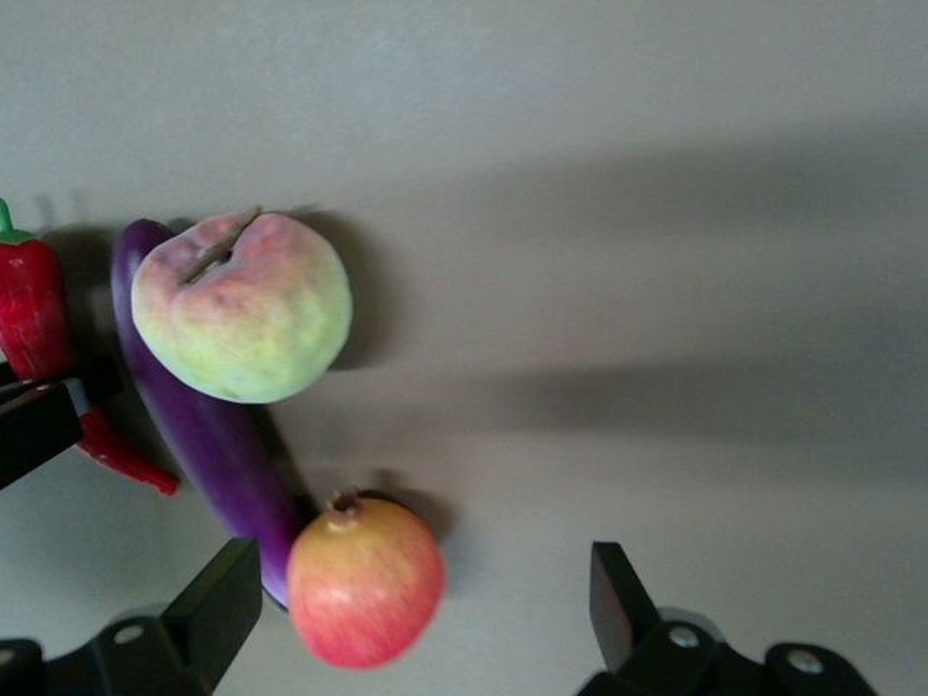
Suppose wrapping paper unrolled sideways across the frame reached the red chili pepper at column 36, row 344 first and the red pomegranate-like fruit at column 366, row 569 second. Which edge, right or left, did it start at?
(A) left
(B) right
A
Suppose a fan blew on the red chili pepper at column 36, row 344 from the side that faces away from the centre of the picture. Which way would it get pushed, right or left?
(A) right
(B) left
A
